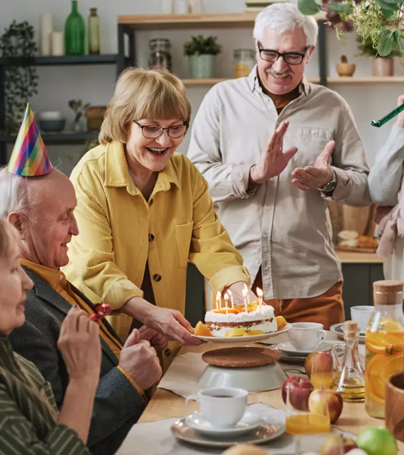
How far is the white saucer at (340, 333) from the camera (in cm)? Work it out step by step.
Opposite edges: (330, 327), (364, 339)
Physical size ≈ 10.5 cm
Apparent size = √((364 - 330)² + (339 - 327)²) = 36 px
Focal length ≈ 1100 px
Distance = focal length × physical size / apparent size = 1100 × 10.5 / 36 = 320.8 cm
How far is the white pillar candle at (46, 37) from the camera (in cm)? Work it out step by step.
Opposite edges: (46, 13), (46, 55)
Physical size ≈ 25.0 cm
Apparent size = 55 - 13 = 42 px
Distance = focal length × physical size / apparent size = 1100 × 25.0 / 42 = 654.8 cm
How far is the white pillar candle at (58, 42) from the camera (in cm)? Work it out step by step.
Opposite edges: (57, 31), (58, 56)
Physical size ≈ 14.4 cm
Apparent size = √((58 - 57)² + (56 - 31)²) = 25 px
Distance = focal length × physical size / apparent size = 1100 × 14.4 / 25 = 633.6 cm
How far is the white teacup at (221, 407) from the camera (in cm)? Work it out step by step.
Opposite edges: (195, 397), (247, 397)
Physical size ≈ 10.8 cm
Apparent size = 247 - 195 = 52 px
Distance = focal length × physical size / apparent size = 1100 × 10.8 / 52 = 228.5 cm
